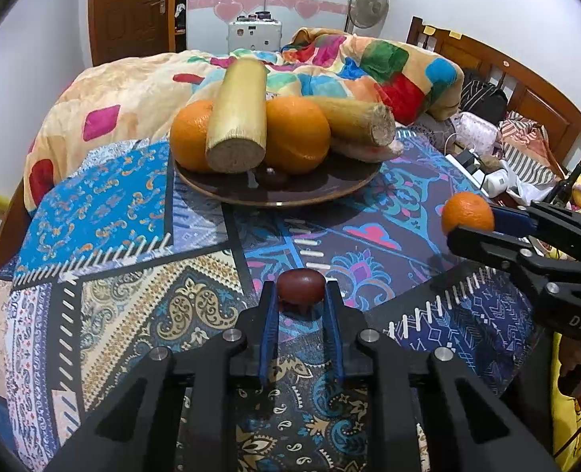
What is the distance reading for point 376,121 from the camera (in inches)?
6.01

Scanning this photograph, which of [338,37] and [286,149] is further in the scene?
[338,37]

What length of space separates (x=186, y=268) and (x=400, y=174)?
0.692 feet

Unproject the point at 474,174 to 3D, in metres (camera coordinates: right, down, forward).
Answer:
(0.513, -0.168, 0.527)

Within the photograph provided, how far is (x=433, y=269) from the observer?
0.497 ft

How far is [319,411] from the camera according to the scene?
9.5cm

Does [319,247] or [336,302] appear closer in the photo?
[336,302]

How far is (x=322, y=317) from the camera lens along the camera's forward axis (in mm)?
129

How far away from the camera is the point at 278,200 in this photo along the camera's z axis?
169 mm

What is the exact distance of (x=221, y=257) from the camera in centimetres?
15.3

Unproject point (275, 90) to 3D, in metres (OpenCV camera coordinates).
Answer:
(-0.035, -0.315, 0.464)

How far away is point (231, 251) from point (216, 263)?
0.044 ft

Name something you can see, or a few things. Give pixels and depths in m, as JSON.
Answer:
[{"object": "mandarin", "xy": [466, 217], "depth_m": 0.114}, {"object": "desk", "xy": [122, 288], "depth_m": 0.131}, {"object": "dark plate", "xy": [321, 193], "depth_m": 0.174}, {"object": "small dark red fruit", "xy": [301, 284], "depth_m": 0.121}]

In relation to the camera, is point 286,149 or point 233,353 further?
point 286,149

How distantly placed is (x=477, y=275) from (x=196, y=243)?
0.211 m

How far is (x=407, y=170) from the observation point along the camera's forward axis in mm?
231

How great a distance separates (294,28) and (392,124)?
2052 mm

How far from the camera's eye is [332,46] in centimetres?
67.0
